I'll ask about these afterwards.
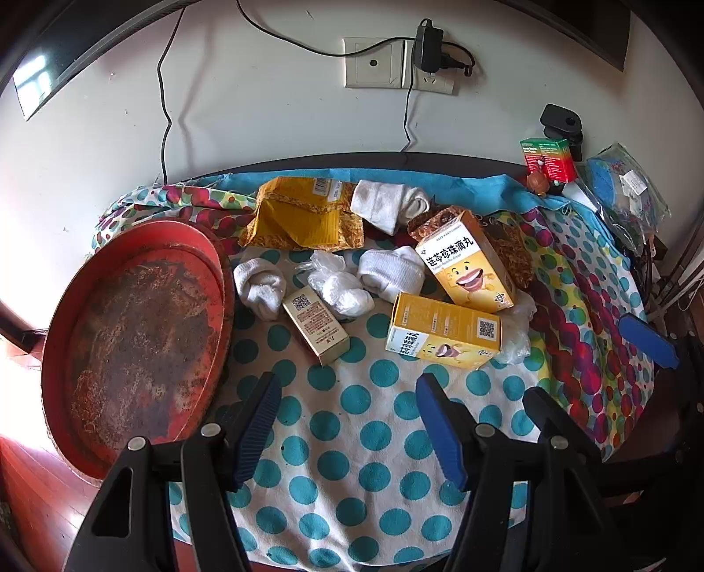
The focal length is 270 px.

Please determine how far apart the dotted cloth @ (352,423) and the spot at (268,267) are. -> 15.2 cm
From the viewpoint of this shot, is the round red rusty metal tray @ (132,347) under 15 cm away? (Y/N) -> N
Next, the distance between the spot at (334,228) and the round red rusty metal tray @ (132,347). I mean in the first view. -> 26.5 cm
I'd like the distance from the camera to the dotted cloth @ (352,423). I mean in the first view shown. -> 19.8 cm
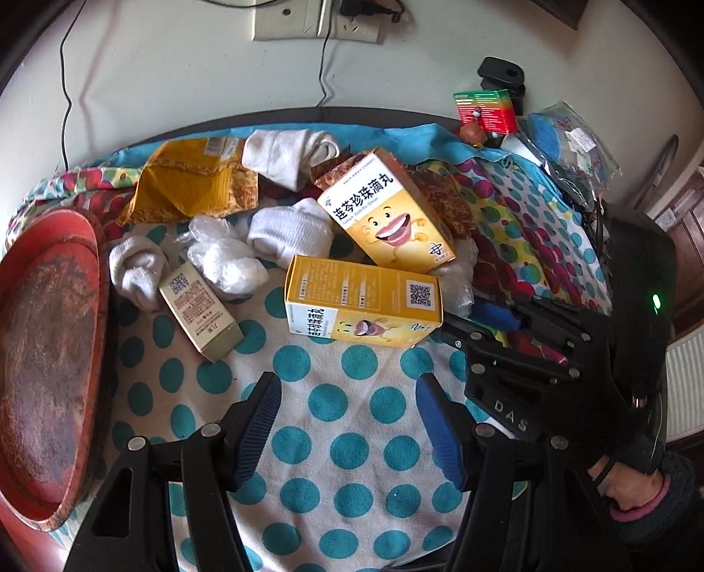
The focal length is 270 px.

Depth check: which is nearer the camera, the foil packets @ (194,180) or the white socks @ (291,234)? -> the white socks
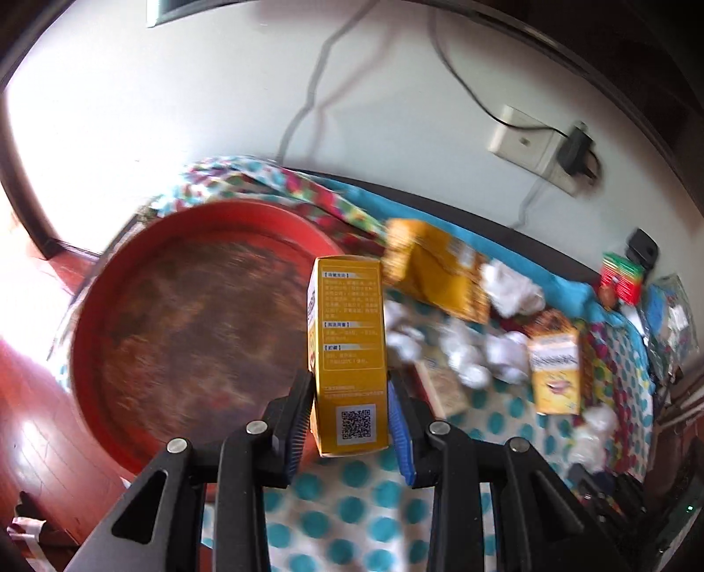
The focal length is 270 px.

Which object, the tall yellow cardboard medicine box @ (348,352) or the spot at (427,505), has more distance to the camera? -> the spot at (427,505)
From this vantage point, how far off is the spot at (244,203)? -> 30.0 cm
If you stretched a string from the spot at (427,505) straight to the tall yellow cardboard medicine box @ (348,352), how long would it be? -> 18.1 cm
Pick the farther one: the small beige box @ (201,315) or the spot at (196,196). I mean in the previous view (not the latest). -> the spot at (196,196)
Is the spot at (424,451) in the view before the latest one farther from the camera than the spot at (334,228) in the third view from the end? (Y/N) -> N
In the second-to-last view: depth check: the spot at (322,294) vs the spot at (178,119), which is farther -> the spot at (178,119)
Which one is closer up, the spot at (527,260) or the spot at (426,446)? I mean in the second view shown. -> the spot at (426,446)
